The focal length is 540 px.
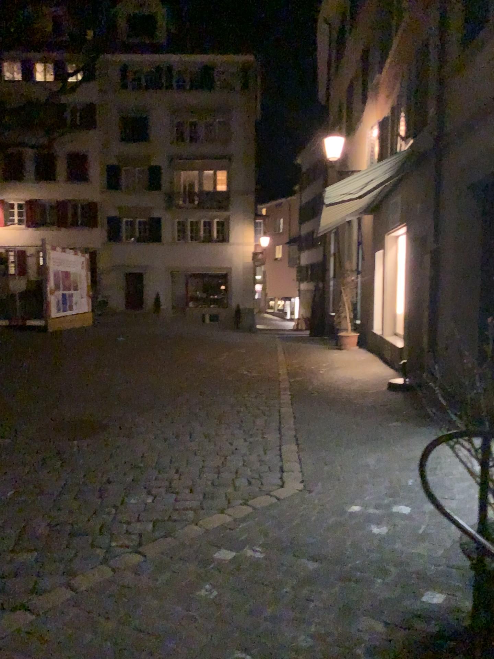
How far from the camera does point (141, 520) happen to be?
3305mm

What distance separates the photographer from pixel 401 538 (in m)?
2.97

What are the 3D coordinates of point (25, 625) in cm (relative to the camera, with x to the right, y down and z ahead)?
(-95, 130, 234)

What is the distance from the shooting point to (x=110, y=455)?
443cm

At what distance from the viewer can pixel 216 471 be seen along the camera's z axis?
13.5 ft

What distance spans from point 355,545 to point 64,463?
7.97ft

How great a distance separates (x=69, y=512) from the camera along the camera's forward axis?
3.44 meters

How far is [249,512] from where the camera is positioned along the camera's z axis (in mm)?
3389

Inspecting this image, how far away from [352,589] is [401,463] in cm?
176

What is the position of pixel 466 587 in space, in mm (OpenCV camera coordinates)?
(1000, 1204, 2475)

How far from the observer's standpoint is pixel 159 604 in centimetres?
244

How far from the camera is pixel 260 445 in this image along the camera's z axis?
472 centimetres

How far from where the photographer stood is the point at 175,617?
2350 millimetres

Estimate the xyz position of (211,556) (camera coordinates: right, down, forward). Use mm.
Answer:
(-184, 1228, 2857)
